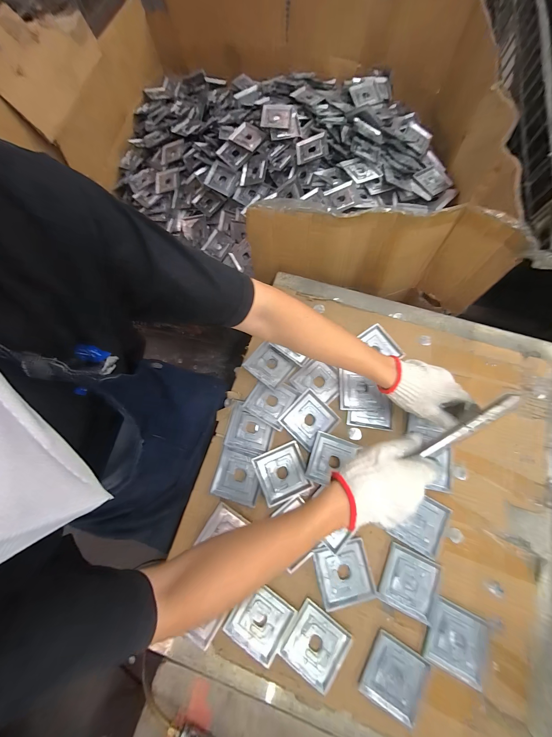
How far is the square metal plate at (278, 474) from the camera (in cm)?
47.7
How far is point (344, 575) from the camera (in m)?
0.428
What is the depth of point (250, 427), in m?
0.504
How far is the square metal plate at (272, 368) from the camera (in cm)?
53.5
